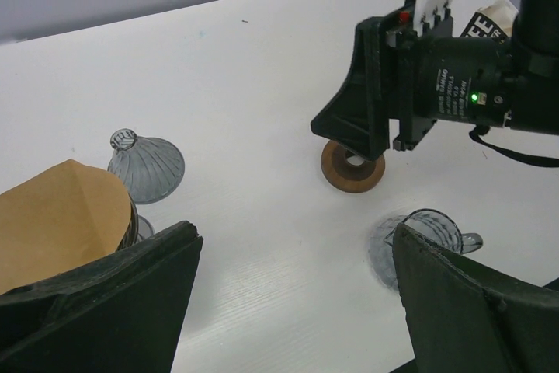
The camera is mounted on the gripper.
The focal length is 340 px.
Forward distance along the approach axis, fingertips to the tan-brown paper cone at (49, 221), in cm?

approx. 6.0cm

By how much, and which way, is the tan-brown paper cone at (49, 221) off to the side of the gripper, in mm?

194mm to the left

